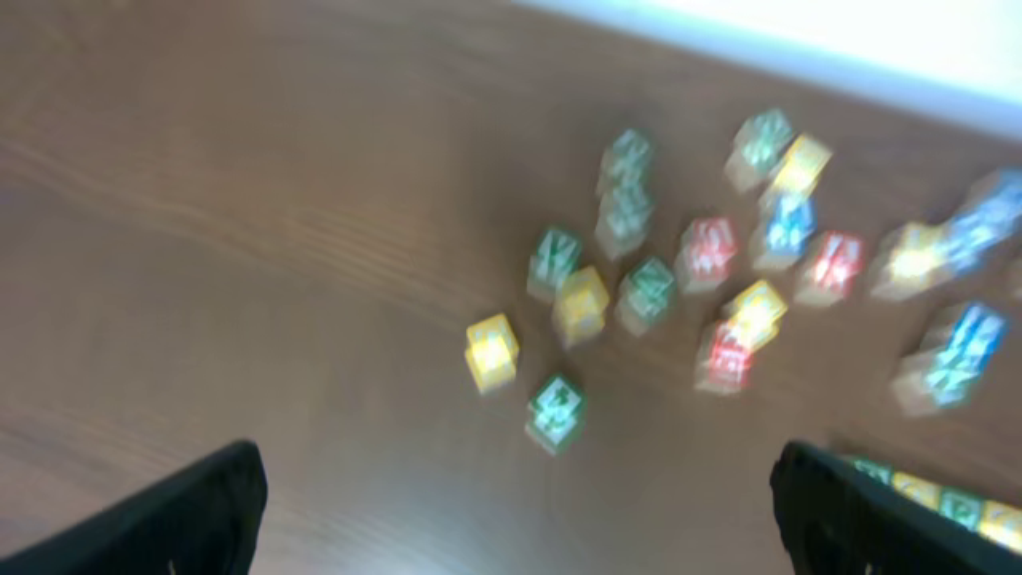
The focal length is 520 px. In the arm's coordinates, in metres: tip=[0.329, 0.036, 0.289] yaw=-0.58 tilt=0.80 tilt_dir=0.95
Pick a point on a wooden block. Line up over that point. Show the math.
Wooden block: at (708, 249)
Spot straight below the gripper: (493, 473)
Gap right in the picture ~ 0.159 m
Gap up in the picture ~ 0.160 m
Picture right, in the arm's axes = (cos(yaw), sin(yaw)) = (cos(-0.58), sin(-0.58)) = (0.836, -0.548)
Picture up, in the arm's axes = (-sin(yaw), cos(yaw)) = (0.548, 0.836)
Move = gap right * picture right + gap up * picture up = 0.159 * (0.836, -0.548) + 0.160 * (0.548, 0.836) = (0.221, 0.047) m
New position = tip + move = (0.329, 0.036) + (0.221, 0.047) = (0.550, 0.083) m
Distance to move = sqrt(0.221**2 + 0.047**2) = 0.226 m
Lined up before moving (within 0.02 m)? 0.226 >= 0.02, so no
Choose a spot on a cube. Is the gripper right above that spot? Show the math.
Cube: at (554, 257)
Spot straight below the gripper: (493, 473)
Gap right in the picture ~ 0.043 m
Gap up in the picture ~ 0.152 m
Picture right, in the arm's axes = (cos(yaw), sin(yaw)) = (cos(-0.58), sin(-0.58)) = (0.836, -0.548)
Picture up, in the arm's axes = (-sin(yaw), cos(yaw)) = (0.548, 0.836)
Move = gap right * picture right + gap up * picture up = 0.043 * (0.836, -0.548) + 0.152 * (0.548, 0.836) = (0.119, 0.104) m
New position = tip + move = (0.329, 0.036) + (0.119, 0.104) = (0.448, 0.140) m
Distance to move = sqrt(0.119**2 + 0.104**2) = 0.158 m
Lined up (within 0.02 m)? 0.158 >= 0.02, so no
